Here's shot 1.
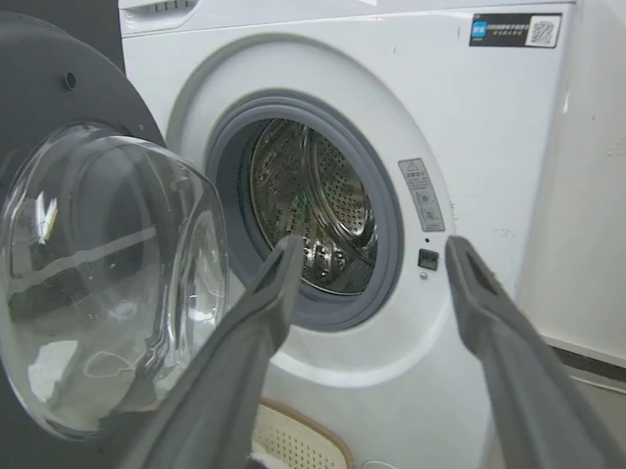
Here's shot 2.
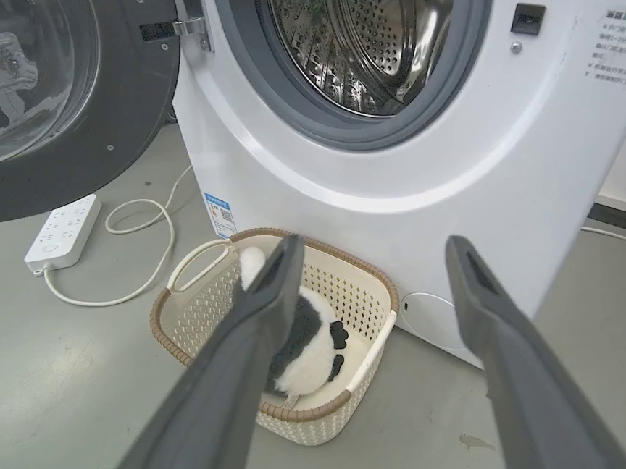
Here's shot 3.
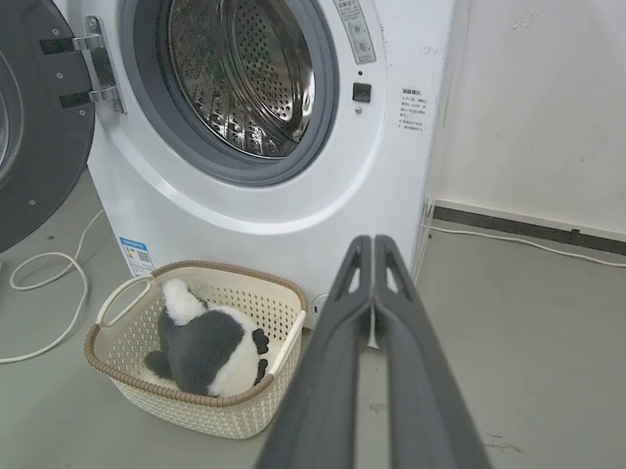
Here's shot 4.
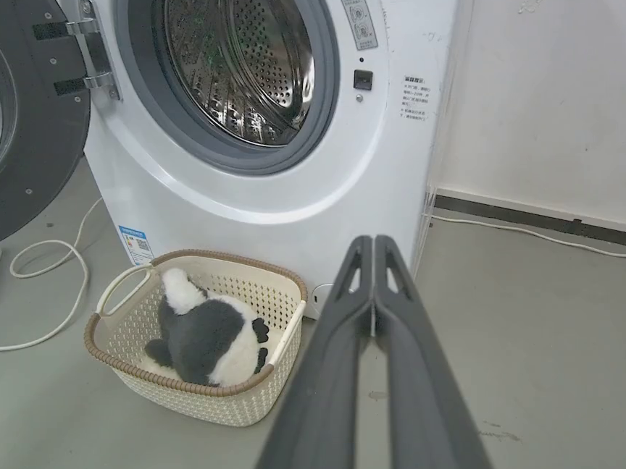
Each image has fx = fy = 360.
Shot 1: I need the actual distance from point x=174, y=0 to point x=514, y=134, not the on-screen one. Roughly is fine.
464 mm
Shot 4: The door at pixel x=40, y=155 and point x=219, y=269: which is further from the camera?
point x=219, y=269
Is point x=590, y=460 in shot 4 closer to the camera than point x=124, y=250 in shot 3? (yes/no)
yes
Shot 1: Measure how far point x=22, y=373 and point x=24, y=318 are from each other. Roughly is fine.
38 mm
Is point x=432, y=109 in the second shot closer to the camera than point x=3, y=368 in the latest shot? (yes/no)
yes
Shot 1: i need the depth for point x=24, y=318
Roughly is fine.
272 mm
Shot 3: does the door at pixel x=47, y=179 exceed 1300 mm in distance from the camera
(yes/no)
no
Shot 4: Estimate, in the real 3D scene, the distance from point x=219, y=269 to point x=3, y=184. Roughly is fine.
320 mm
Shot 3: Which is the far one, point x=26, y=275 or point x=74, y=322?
point x=26, y=275
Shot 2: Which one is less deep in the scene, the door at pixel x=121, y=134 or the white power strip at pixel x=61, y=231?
the door
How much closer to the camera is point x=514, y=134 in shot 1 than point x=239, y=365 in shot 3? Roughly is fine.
299 mm
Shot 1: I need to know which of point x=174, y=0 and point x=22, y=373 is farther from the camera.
point x=174, y=0
